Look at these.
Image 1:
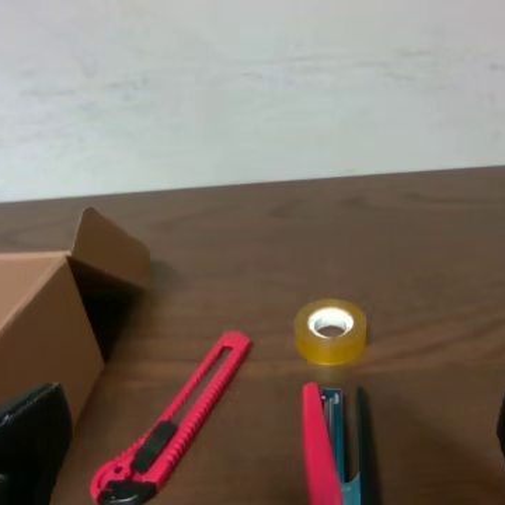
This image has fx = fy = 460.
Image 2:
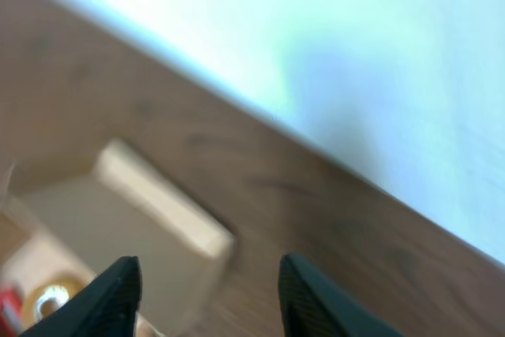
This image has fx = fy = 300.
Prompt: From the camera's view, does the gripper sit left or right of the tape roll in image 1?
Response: left

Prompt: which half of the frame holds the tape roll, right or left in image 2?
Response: left

